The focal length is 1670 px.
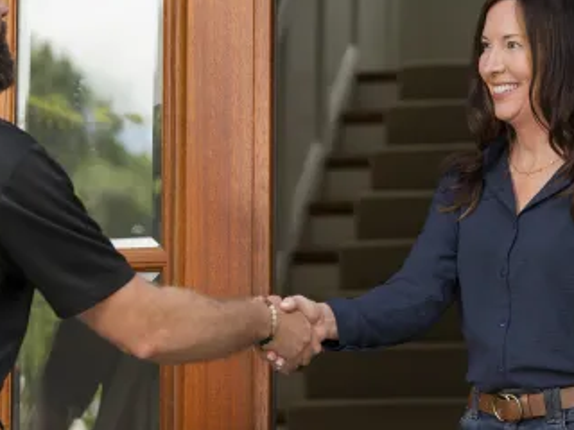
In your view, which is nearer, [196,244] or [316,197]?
[196,244]

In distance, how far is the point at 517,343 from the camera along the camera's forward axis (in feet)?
8.51

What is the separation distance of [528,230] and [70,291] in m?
0.83

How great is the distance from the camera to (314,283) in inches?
258

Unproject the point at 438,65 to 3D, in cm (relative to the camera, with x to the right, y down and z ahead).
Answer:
(66, -66, 731)

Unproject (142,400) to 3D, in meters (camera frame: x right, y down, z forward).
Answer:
(-0.25, 0.33, 2.92)

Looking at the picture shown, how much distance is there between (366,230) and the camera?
6689 mm

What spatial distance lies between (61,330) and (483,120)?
83cm

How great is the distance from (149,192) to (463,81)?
4.39 meters

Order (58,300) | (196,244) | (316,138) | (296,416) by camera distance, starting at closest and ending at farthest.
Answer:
(58,300)
(196,244)
(296,416)
(316,138)

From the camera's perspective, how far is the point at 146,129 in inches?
117

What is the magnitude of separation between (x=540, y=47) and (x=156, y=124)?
0.69 m

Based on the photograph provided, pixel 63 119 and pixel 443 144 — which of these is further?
pixel 443 144

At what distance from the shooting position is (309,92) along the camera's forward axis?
7.36 meters

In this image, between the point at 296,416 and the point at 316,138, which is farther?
the point at 316,138

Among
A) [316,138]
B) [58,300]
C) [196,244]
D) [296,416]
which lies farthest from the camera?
[316,138]

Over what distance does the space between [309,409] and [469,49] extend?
7.31ft

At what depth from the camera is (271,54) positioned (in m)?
2.97

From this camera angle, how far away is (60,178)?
2.20m

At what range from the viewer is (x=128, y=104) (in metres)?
2.98

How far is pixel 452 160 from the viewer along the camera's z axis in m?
2.90

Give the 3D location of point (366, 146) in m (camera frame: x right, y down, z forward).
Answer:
(0.34, -0.30, 7.14)

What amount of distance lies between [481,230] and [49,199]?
2.81 feet
